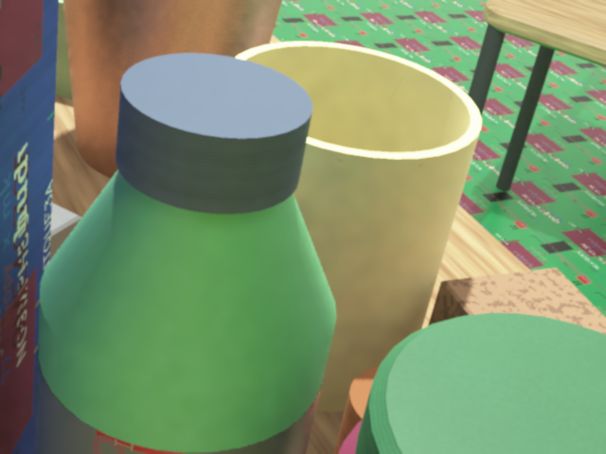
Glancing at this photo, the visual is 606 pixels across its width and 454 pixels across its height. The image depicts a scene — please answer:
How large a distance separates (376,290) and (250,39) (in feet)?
0.41

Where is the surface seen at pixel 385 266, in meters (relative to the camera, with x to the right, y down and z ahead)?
(0.022, 0.010, 0.258)

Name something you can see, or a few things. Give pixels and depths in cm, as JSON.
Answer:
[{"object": "bottle", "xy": [189, 276], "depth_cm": 14.9}]

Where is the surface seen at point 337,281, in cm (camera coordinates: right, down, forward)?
(0.9, 1.4, 25.8)

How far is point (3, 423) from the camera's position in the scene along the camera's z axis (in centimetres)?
19.5

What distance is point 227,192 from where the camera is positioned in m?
0.14

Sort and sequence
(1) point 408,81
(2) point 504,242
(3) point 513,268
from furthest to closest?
(2) point 504,242, (3) point 513,268, (1) point 408,81

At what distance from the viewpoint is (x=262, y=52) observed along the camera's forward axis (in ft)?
0.93

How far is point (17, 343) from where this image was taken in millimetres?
193

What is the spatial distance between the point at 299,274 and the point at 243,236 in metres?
0.01

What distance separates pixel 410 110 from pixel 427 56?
7.243 ft

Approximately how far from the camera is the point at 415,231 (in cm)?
25.6

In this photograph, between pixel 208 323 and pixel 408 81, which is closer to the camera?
pixel 208 323

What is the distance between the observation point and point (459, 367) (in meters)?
0.15

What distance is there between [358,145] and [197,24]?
0.07 meters

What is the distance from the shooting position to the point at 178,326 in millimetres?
149

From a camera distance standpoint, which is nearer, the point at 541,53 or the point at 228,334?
the point at 228,334

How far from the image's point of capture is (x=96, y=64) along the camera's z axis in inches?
13.62
